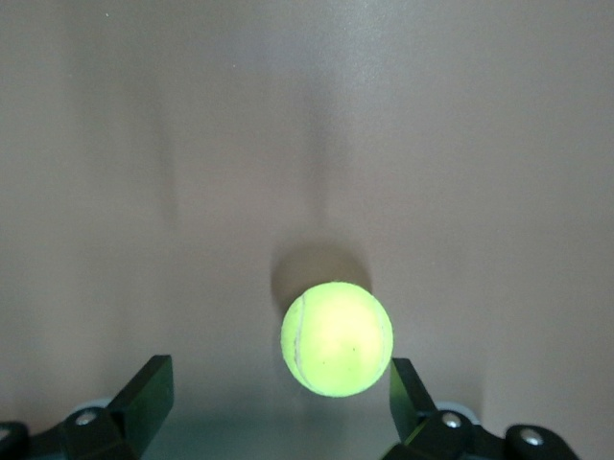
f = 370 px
Determine the additional camera distance of the point at column 594, row 69 over the ball at column 337, row 338. Answer in mm. Return JSON.
Answer:
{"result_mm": 45}
How far is the point at column 245, row 417 from where the picture was taken in mm? Return JSON.
Answer:
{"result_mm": 266}
Would the point at column 104, row 286 be more than 400 mm from the camera in this shot? Return JSON.
Answer:
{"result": false}
Estimate the real-world distance between the point at column 594, row 69 and the ball at column 337, row 338. Answer in mm. Return JSON.
Answer:
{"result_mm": 234}
In the actual world, the point at column 7, row 282 is how far from the point at column 245, row 417 in mm? Return JSON.
Answer:
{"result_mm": 184}
I'd like to know the distance between the point at column 412, row 21 and the point at column 104, row 286. Answer in mm. Return JSON.
Answer:
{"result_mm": 257}
